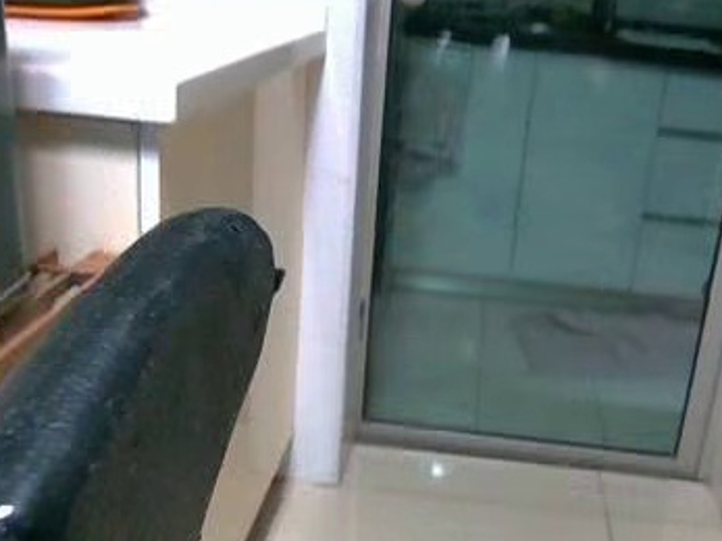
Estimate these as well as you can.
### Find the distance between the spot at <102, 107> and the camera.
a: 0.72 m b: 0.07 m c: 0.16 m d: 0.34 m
a: 0.72 m

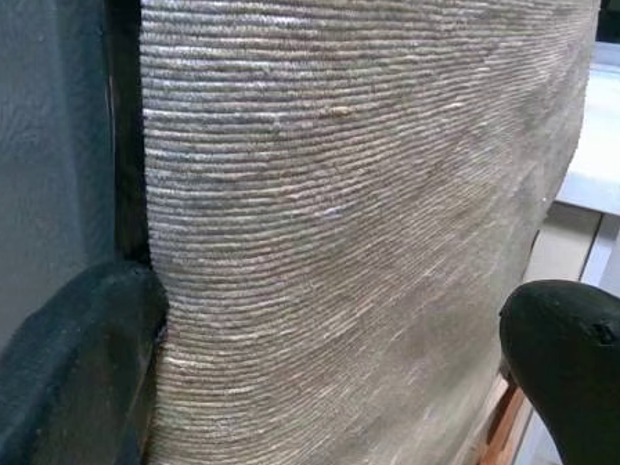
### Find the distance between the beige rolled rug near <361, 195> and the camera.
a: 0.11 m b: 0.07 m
a: 0.11 m

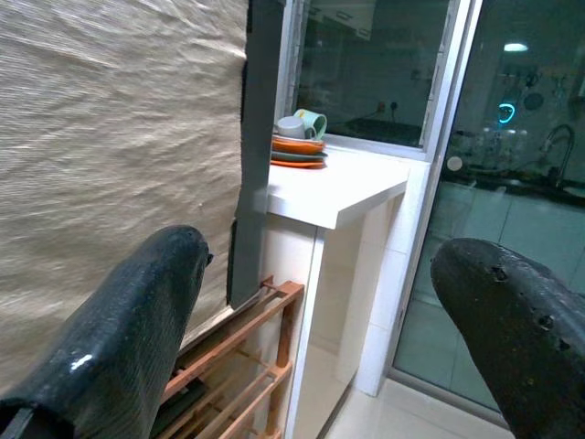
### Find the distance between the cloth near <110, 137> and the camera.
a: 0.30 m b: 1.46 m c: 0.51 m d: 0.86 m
a: 0.30 m

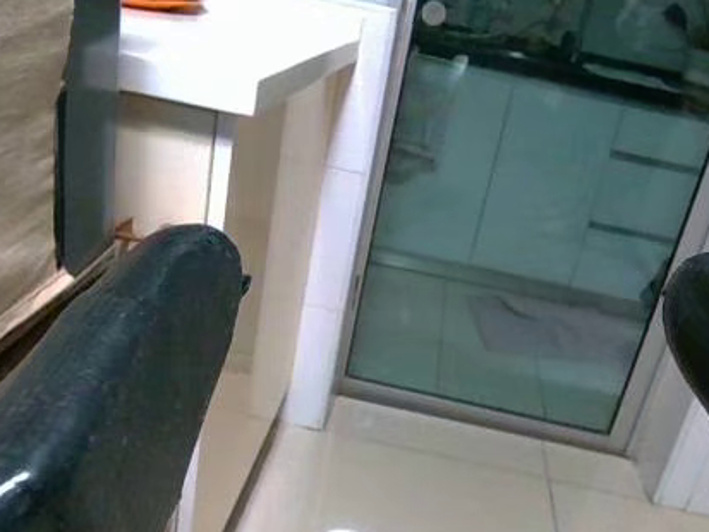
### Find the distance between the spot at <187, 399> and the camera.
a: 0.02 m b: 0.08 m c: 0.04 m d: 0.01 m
b: 0.08 m

